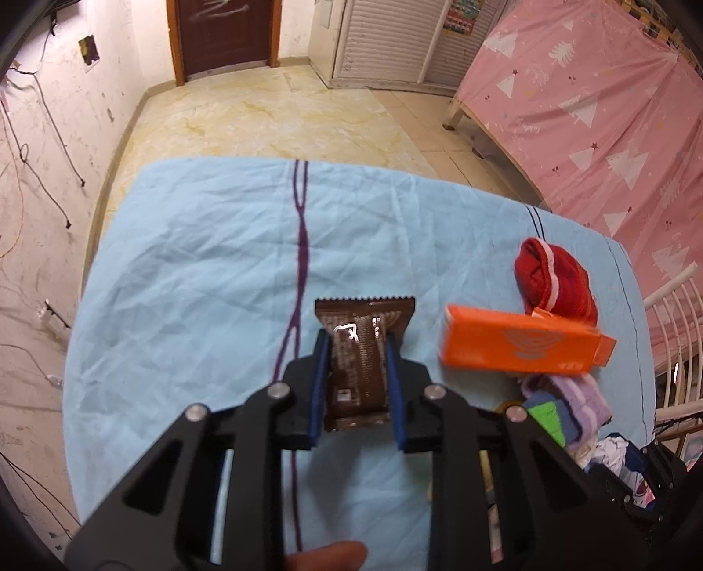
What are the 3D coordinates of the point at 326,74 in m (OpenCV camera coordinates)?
(-0.219, -1.504, 1.591)

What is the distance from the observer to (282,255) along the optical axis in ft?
0.477

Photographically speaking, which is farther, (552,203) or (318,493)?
(552,203)

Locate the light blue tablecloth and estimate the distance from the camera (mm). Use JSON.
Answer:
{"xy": [198, 264], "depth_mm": 132}

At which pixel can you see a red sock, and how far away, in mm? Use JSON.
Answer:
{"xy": [554, 281], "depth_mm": 148}

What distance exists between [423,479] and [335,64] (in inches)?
82.13

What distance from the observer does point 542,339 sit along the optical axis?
0.373ft

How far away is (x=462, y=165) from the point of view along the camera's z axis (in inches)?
57.56

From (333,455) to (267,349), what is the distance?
6.0 centimetres

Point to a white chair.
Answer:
(677, 334)

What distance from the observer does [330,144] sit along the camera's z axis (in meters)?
1.324

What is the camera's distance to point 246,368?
11.7cm

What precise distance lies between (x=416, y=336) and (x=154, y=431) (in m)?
0.149

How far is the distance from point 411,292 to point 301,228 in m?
0.073

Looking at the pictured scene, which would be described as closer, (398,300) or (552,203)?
(398,300)

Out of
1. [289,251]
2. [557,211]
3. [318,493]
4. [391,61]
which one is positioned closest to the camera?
[318,493]

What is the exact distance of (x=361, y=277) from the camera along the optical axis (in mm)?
149

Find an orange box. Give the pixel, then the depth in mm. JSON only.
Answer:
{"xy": [523, 345], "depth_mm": 115}

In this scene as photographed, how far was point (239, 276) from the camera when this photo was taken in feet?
0.444

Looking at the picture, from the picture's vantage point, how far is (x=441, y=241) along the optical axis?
0.172 meters

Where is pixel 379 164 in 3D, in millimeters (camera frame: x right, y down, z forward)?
(124, -586, 1316)

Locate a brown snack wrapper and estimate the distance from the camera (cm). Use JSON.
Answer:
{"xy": [365, 312], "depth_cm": 12.3}
